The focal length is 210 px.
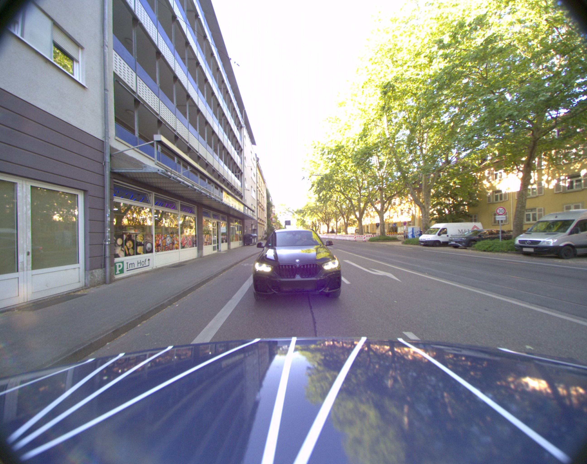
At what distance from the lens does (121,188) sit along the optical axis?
21.1 ft

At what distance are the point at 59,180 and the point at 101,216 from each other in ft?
3.92

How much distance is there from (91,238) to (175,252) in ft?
13.9

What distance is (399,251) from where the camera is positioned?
52.6 ft

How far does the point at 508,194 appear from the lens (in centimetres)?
2582

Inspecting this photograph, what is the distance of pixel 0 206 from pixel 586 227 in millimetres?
21909

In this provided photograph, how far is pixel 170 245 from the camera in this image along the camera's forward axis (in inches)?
360

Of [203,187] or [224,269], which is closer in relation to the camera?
[224,269]

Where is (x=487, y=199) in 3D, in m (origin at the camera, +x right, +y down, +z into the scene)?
(26.72, -4.82, 28.58)

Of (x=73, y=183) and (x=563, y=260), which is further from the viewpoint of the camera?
(x=563, y=260)

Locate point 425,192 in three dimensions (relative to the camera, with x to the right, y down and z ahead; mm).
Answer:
(15286, -4939, 24142)

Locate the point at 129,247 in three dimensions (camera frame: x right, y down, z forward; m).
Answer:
(-5.39, 0.42, 6.73)

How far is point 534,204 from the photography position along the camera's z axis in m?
23.2

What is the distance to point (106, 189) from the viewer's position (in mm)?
5711

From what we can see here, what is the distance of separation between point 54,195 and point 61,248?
1.19 metres

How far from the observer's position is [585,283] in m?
5.95

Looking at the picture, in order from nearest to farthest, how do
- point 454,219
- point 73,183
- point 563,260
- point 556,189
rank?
1. point 73,183
2. point 563,260
3. point 556,189
4. point 454,219

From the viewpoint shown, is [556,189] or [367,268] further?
[556,189]

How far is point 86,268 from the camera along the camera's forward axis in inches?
203

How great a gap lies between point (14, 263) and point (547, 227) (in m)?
22.4

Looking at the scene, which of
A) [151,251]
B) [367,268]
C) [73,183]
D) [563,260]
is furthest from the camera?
[563,260]

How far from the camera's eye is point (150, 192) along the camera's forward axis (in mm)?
7675

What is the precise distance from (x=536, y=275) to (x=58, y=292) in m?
13.9
